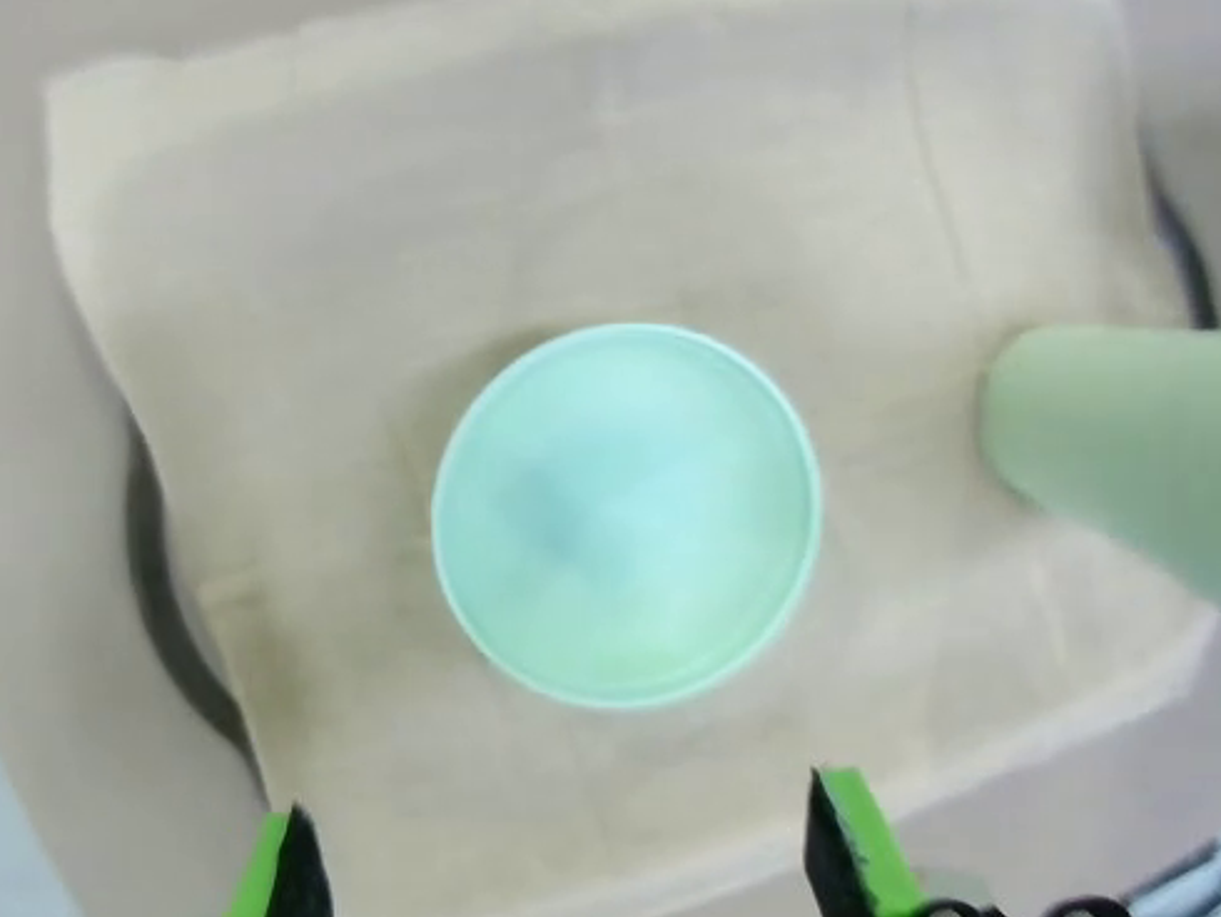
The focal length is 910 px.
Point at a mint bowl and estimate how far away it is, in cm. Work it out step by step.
Position in the image: (629, 512)
Edge pixels: (432, 517), (821, 517)
Size in the image = 821 - 432 = 389 px
Actual size: about 11.8 cm
Depth = focal length * actual size / size in the image = 910 * 11.8 / 389 = 27.6 cm
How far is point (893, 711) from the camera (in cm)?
32.2
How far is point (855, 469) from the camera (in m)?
0.31
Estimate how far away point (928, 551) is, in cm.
32.0
